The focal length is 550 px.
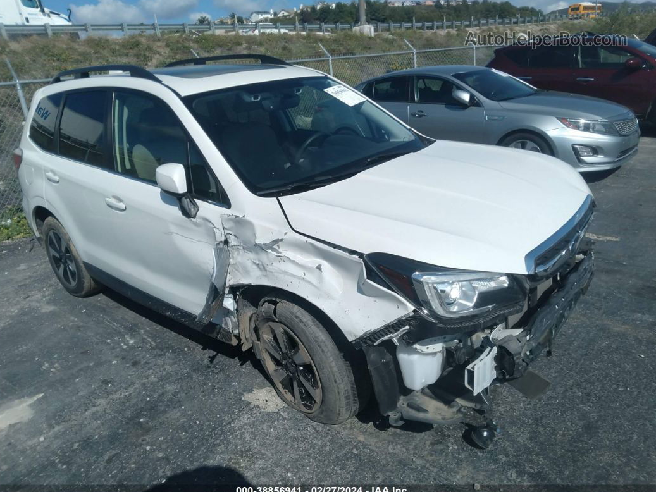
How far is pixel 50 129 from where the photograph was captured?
15.2 ft

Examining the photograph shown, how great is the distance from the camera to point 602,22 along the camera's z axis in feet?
95.4

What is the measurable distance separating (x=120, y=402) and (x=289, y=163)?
189cm

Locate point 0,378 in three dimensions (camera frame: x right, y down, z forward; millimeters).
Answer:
(-2357, 953, 3982)

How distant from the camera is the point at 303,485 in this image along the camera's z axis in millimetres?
2771

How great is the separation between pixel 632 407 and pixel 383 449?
140 cm

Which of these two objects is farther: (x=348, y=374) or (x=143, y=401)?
(x=143, y=401)

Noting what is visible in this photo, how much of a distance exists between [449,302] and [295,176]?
1291 mm

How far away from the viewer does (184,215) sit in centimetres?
323

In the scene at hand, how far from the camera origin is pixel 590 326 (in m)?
3.91

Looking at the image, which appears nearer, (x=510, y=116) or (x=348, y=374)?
(x=348, y=374)

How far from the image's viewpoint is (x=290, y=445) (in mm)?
3052

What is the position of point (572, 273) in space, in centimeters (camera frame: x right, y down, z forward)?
(137, 15, 311)

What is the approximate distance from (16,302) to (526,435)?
15.1 ft

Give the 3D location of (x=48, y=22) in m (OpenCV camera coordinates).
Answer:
(-13.50, -10.80, 26.76)

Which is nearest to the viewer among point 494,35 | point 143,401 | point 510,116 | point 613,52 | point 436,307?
point 436,307

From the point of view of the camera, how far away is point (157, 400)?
3554mm

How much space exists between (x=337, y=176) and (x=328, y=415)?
137cm

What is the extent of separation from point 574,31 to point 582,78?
3025 cm

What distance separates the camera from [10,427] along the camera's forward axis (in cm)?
344

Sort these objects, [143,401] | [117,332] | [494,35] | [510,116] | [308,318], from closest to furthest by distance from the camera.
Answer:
[308,318] → [143,401] → [117,332] → [510,116] → [494,35]

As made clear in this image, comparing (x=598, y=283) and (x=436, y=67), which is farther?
(x=436, y=67)

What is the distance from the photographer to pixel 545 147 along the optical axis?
7167mm
